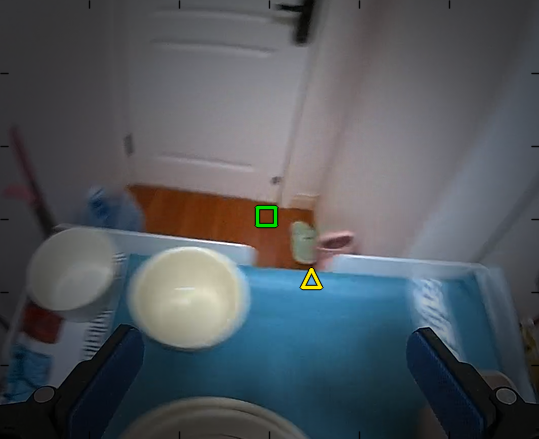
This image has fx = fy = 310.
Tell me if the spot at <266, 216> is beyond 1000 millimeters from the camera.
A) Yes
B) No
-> A
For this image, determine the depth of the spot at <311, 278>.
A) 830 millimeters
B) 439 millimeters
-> B
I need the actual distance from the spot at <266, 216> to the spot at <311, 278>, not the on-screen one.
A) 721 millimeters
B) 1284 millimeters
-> B
